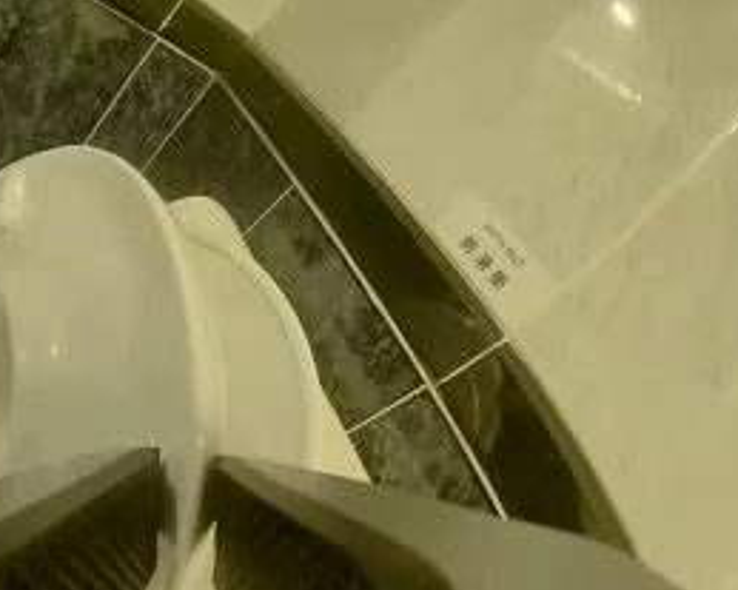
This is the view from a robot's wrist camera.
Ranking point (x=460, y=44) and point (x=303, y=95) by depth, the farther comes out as point (x=303, y=95).
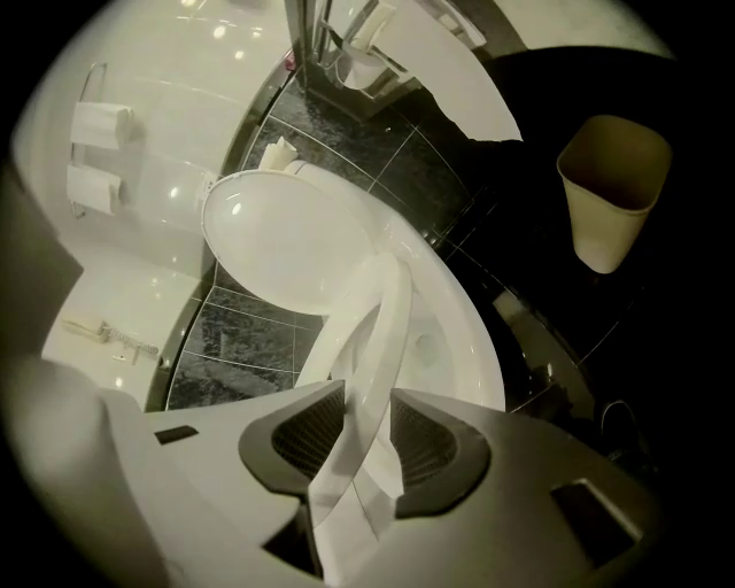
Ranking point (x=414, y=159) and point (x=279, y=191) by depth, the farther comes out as point (x=414, y=159).
